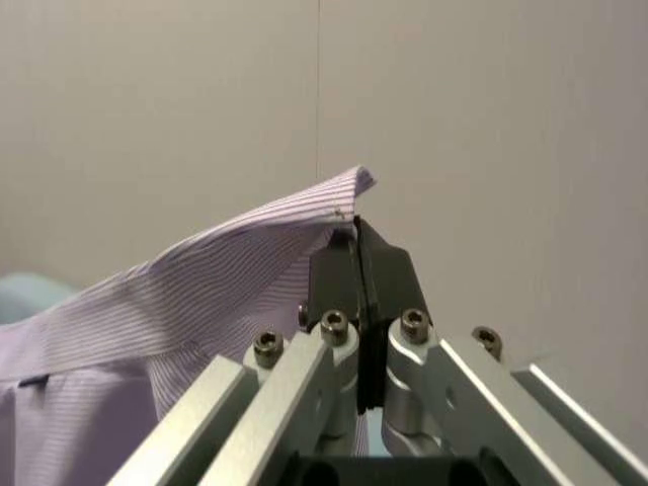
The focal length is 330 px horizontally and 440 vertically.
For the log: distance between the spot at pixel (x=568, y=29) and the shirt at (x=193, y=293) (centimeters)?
Around 47.3 centimeters.
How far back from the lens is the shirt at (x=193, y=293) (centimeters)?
Its depth is about 15.5 centimeters.
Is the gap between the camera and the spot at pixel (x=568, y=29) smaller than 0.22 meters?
no
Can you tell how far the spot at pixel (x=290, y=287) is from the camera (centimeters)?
About 15.1 centimeters from the camera.
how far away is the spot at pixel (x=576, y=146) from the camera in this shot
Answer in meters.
Roughly 0.399 meters from the viewpoint.
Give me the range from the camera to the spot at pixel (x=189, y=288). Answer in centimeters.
15.4 centimeters or so.
